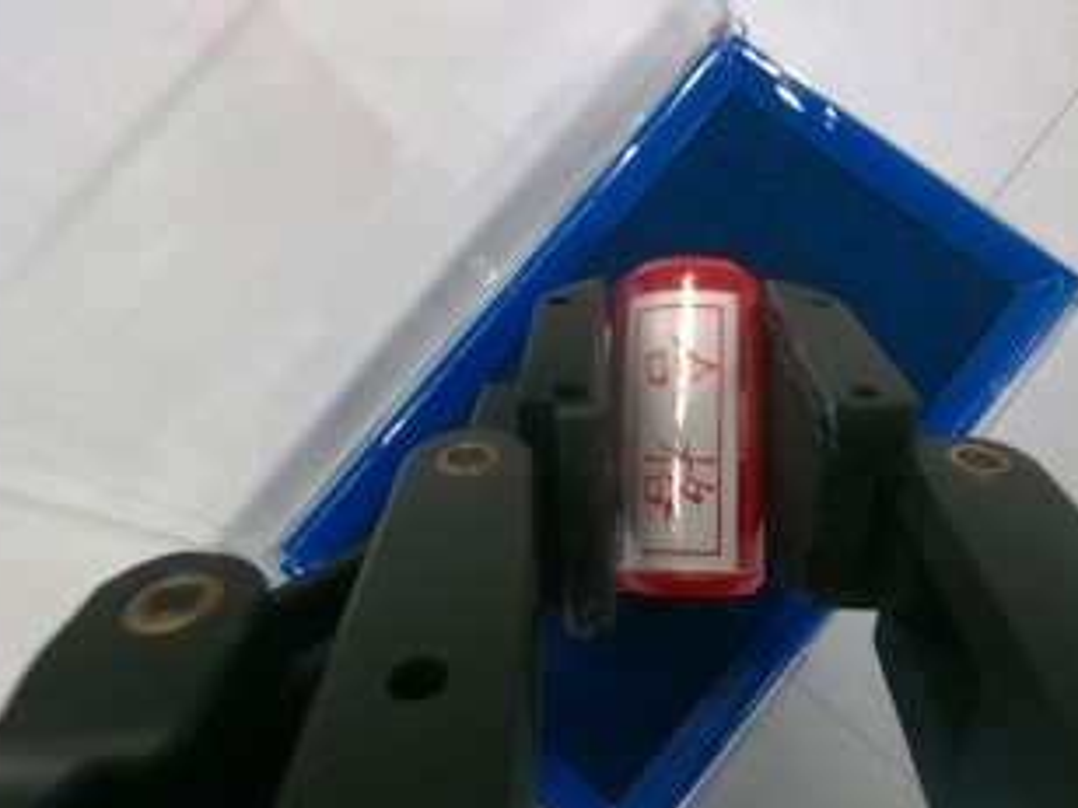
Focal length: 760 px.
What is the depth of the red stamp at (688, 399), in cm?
10.6
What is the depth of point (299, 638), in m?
0.07
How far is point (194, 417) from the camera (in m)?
0.16
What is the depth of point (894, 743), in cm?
14.0
